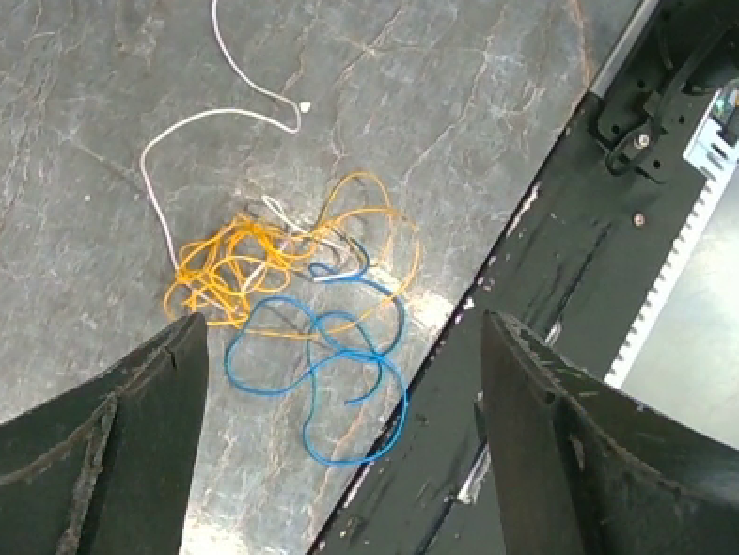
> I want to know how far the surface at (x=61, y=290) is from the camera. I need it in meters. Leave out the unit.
0.394
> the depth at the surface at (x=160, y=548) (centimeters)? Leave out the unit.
11.4
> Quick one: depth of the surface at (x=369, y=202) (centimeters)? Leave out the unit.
45.2
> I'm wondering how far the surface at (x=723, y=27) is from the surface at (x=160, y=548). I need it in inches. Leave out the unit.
18.0
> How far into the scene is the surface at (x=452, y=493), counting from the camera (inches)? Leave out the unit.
18.3
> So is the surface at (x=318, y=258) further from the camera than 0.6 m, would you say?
Nope
